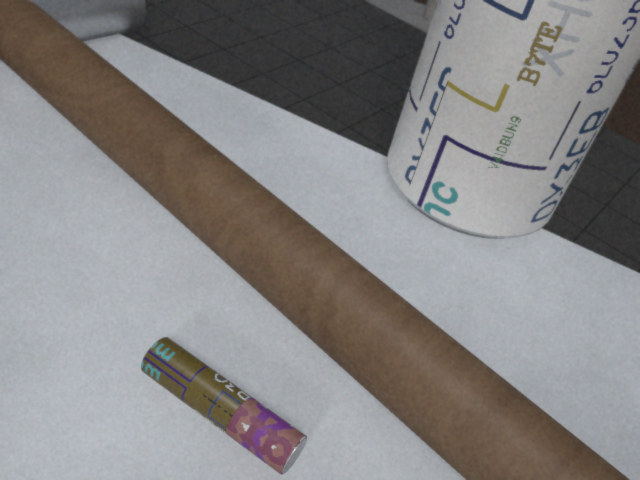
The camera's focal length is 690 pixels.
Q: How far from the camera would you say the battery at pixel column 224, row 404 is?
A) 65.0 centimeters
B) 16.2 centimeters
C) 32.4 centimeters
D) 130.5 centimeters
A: B) 16.2 centimeters
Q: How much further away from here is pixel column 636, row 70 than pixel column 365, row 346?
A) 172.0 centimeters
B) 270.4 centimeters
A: B) 270.4 centimeters
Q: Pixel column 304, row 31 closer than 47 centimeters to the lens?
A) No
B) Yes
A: B) Yes
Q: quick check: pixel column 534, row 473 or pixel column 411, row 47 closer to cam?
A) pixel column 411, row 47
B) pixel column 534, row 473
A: B) pixel column 534, row 473
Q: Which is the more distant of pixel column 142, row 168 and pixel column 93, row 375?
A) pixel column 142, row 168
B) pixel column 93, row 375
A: A) pixel column 142, row 168
